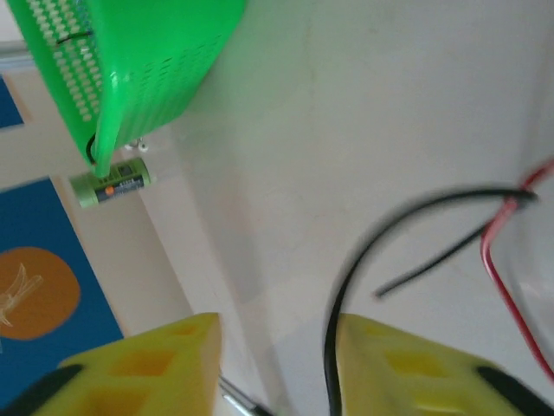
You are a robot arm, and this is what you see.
camera-to-pixel 511,329 distance ... 14.5 centimetres
camera-to-pixel 435,213 distance ... 15.3 centimetres
camera-to-pixel 132,308 distance ... 68.0 centimetres
camera-to-pixel 314,392 distance ... 33.9 centimetres
